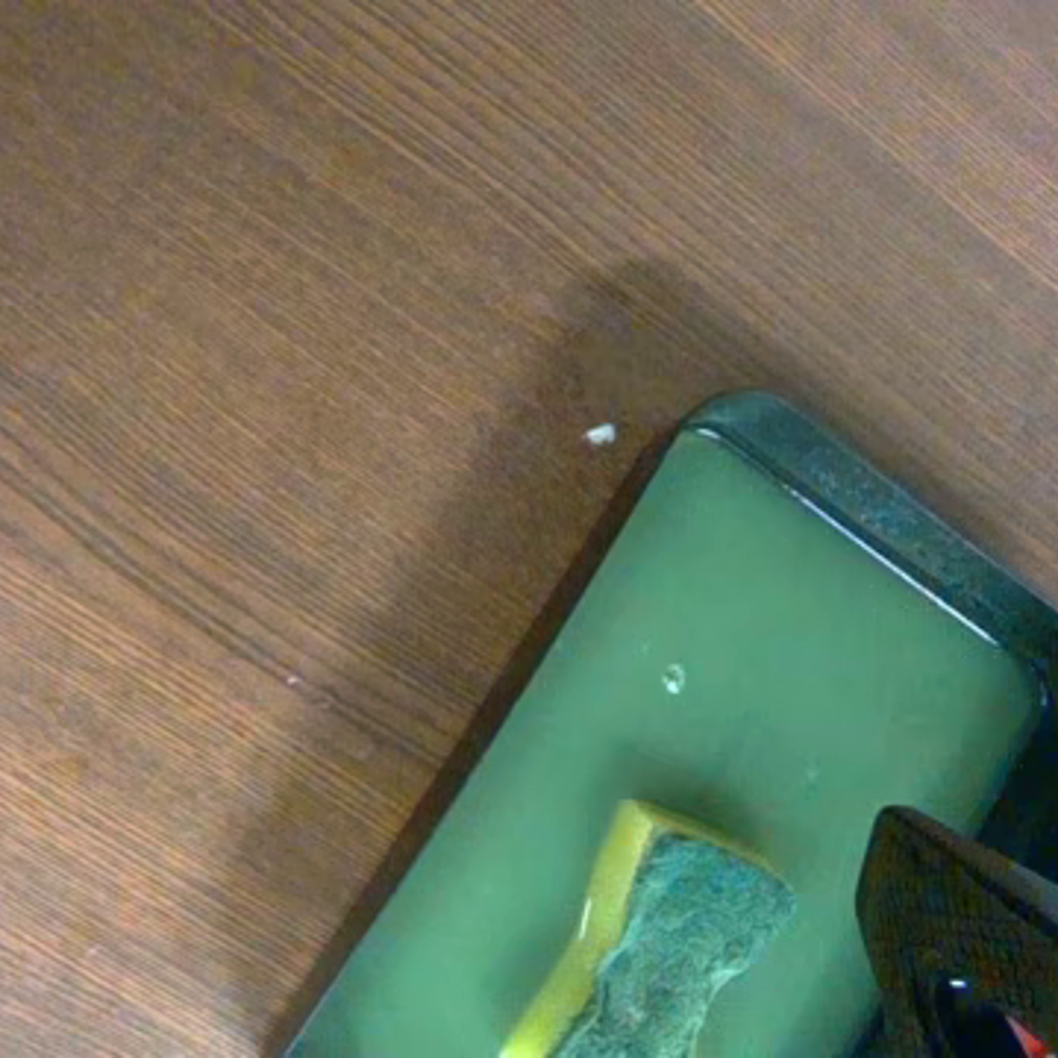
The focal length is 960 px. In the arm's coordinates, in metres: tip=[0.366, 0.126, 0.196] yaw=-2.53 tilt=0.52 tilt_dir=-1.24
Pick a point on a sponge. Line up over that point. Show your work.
Sponge: at (686, 909)
Going straight down, the gripper lands at: (291, 668)
Gap right in the image ≈ 0.119 m
Gap up in the image ≈ -0.072 m
Image right, in the arm's axes = (cos(yaw), sin(yaw)) = (cos(-2.53), sin(-2.53)) = (-0.819, -0.574)
Image up, in the arm's axes = (-sin(yaw), cos(yaw)) = (0.574, -0.819)
Move = gap right × image right + gap up × image up = 0.119 × (-0.819, -0.574) + (-0.072) × (0.574, -0.819) = (-0.139, -0.009) m
Target = tip + move = (0.366, 0.126) + (-0.139, -0.009) = (0.227, 0.117) m
Length of the move = √((-0.139)² + (-0.009)²) = 0.139 m
Already lined up (within 0.02 m)? 0.139 ≥ 0.02, so no
